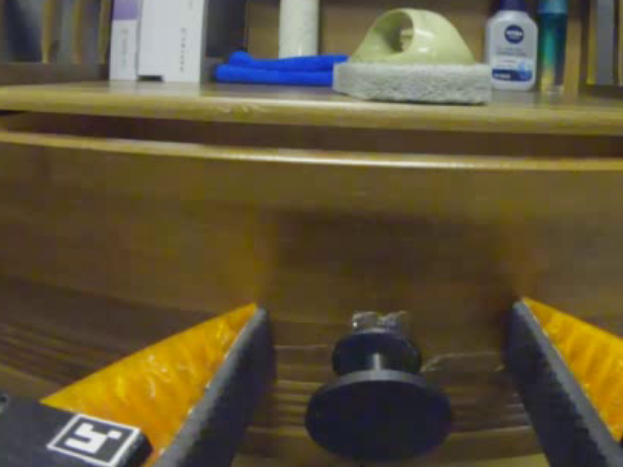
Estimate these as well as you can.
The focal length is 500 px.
depth reading for the blue cap at [509, 0] - 0.476 m
distance camera to the surface at [80, 60] - 0.395 m
measured depth of the surface at [186, 397] - 0.112 m
far object the surface at [108, 3] vs the surface at [519, 420] - The surface at [108, 3]
the surface at [177, 284] camera depth - 0.161 m
distance from camera to the surface at [374, 321] - 0.156 m
est. distance the surface at [374, 321] to the blue cap at [509, 0] - 0.501 m
